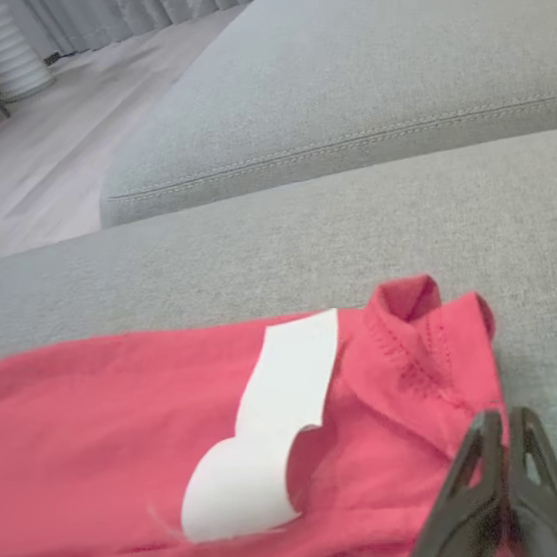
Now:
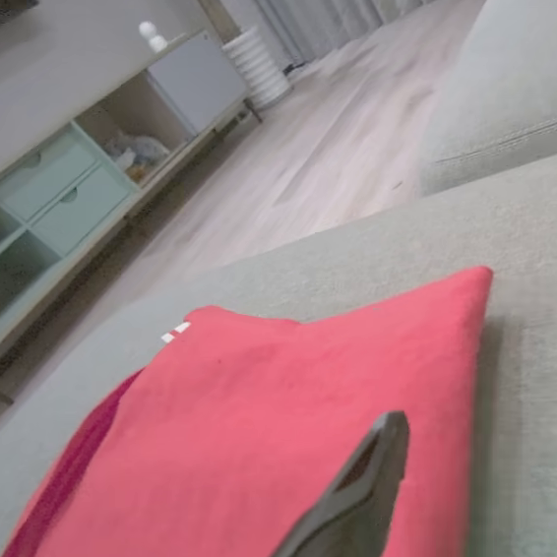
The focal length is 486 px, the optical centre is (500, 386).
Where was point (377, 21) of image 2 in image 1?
[165, 19]
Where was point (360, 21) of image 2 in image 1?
[145, 16]
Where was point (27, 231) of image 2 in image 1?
out of view
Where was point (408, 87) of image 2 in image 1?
hidden
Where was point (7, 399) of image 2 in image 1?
out of view
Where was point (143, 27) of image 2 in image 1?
out of view
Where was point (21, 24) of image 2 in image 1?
out of view
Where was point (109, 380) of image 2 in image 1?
out of view
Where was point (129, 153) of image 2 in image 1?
out of view
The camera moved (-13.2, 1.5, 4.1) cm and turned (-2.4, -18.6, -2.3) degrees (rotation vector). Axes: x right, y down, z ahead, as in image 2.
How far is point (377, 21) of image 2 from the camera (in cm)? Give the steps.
Match in image 1: (165, 19)
Lens distortion: too large to triangulate
Depth by eye ≈ 307.1 cm
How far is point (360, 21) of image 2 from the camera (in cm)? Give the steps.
Match in image 1: (145, 16)
Lens distortion: too large to triangulate
Depth by eye ≈ 308.2 cm
